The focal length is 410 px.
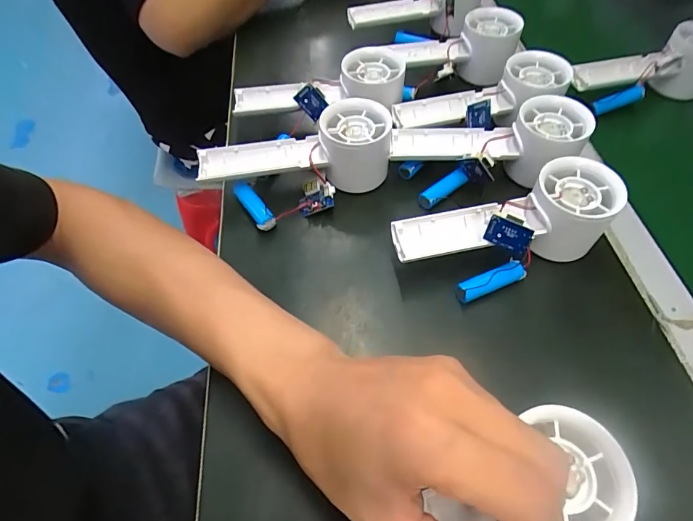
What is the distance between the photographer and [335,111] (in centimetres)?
34.3

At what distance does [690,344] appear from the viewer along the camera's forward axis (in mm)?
274

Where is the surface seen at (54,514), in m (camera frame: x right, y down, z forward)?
(-0.201, 0.175, 0.296)

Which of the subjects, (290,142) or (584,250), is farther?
(290,142)

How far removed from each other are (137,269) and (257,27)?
414 millimetres

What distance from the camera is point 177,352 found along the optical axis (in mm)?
506

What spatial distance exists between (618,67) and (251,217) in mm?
422

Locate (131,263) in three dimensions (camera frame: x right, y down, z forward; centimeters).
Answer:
(-13.3, 0.2, 26.1)

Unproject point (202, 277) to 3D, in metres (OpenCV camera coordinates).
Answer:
(-0.086, 0.010, 0.251)

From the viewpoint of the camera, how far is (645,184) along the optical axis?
0.510 metres

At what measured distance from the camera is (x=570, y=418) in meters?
0.195

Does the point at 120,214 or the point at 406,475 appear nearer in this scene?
the point at 406,475

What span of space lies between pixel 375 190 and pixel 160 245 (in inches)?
6.91

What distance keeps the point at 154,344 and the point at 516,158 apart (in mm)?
445

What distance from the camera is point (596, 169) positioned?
0.286 metres

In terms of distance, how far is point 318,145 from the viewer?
340mm

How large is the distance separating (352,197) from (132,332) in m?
0.328

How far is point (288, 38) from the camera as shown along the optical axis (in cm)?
56.4

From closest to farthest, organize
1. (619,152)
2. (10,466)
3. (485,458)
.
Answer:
(485,458), (10,466), (619,152)

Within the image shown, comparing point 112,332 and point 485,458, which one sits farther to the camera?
point 112,332

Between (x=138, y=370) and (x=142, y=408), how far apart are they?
0.074 meters

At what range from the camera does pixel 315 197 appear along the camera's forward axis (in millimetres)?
338

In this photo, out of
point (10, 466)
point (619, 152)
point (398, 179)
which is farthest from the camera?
point (619, 152)
